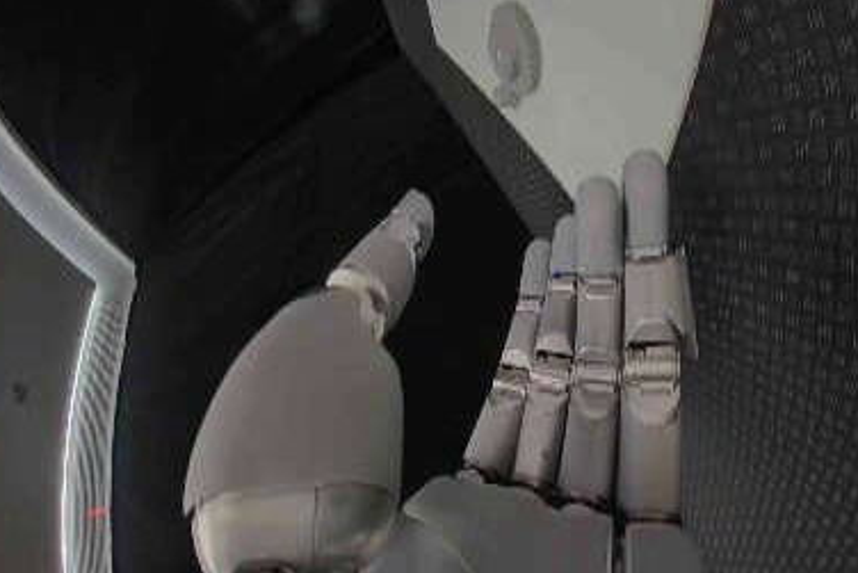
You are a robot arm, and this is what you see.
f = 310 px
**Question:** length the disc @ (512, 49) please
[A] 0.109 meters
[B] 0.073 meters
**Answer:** [B] 0.073 meters

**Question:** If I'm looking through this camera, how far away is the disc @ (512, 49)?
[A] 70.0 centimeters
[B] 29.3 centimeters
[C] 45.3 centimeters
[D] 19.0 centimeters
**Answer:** [D] 19.0 centimeters

